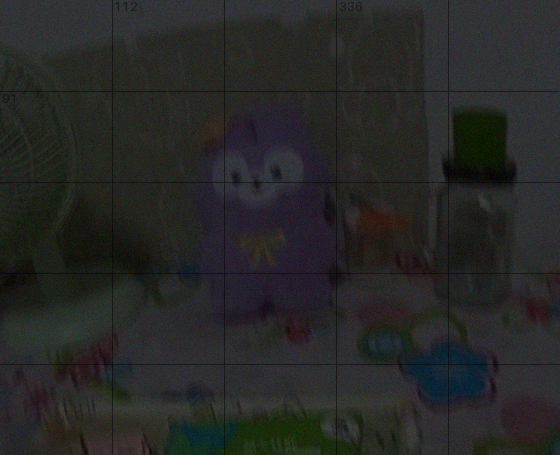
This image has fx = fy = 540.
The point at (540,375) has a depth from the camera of 398 millimeters.
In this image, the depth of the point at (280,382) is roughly 430 millimeters.
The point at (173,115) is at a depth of 607 millimeters.
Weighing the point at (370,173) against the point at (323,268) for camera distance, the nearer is the point at (323,268).
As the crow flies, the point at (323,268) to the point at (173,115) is 252 millimeters.
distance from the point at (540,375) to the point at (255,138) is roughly 363 millimeters
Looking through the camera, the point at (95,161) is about 631 millimeters away.
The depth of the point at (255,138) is 564 millimeters.
